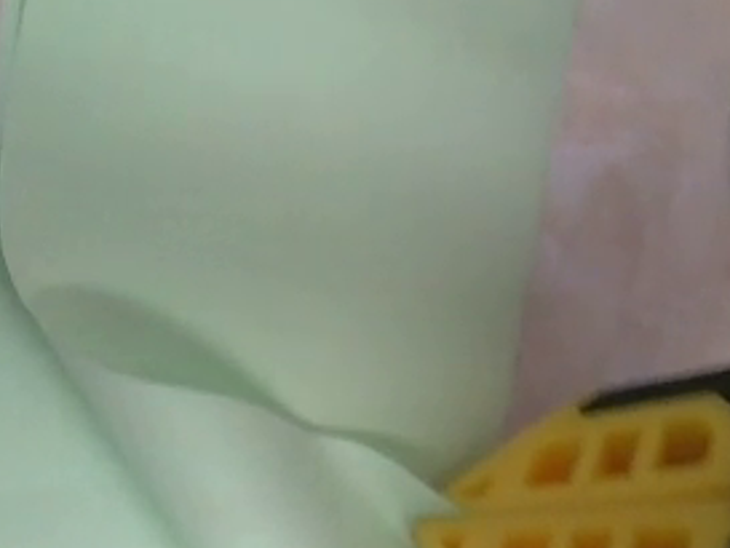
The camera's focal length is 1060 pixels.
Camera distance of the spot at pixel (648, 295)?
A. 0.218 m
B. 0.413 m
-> A. 0.218 m
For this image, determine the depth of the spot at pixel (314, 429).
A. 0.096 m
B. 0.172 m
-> B. 0.172 m
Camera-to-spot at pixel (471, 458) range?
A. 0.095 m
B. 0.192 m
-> B. 0.192 m
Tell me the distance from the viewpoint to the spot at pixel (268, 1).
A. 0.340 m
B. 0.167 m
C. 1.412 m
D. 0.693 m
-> B. 0.167 m
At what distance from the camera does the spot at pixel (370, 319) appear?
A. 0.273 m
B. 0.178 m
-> B. 0.178 m
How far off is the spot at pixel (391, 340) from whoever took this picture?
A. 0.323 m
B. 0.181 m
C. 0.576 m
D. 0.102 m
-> B. 0.181 m
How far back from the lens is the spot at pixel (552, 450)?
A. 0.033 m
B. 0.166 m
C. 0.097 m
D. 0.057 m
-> B. 0.166 m
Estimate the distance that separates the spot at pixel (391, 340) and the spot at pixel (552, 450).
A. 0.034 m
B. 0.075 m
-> A. 0.034 m
